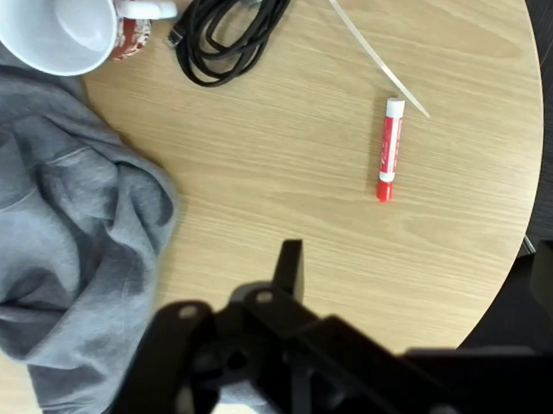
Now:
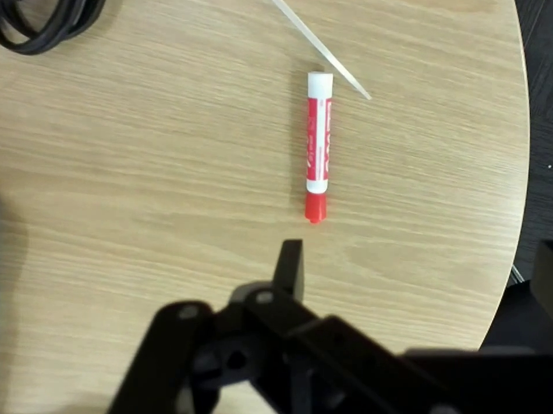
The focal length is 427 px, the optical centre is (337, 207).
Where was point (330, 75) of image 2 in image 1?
[403, 102]
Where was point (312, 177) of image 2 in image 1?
[385, 170]
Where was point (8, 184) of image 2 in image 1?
[179, 169]
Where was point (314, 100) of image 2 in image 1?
[390, 118]
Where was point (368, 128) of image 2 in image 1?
[425, 137]
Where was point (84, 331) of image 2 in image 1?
[216, 271]
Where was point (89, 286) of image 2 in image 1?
[224, 240]
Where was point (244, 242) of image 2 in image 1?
[331, 214]
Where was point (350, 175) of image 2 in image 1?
[410, 169]
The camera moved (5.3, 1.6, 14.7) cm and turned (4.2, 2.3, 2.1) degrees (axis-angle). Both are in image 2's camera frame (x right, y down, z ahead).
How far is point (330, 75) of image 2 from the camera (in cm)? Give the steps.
Match in image 1: (403, 102)
Lens distortion: small
Corrected for the turn = (403, 102) rotated by (-4.2, -2.3, -2.1) degrees = (381, 133)
Disparity in y = 133 − 75 = 58 px
Pixels from centre = 133 − 207 = -74 px
Depth = (focal length × move down − pixels from centre × move ahead) ÷ disparity = (427 × 1.6 − (-74) × 14.7) ÷ 58 = (683.2 − (-1087.8)) ÷ 58 = 1771 ÷ 58 = 30.5 cm
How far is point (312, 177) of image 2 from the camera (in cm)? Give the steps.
Match in image 1: (385, 170)
Lens distortion: small
Corrected for the turn = (385, 170) rotated by (-4.2, -2.3, -2.1) degrees = (367, 200)
Disparity in x = 367 − 312 = 55 px
Pixels from centre = 367 − 337 = 30 px
Depth = (focal length × move right − pixels from centre × move ahead) ÷ disparity = (427 × 5.3 − 30 × 14.7) ÷ 55 = (2263.1 − 441) ÷ 55 = 1822.1 ÷ 55 = 33.1 cm
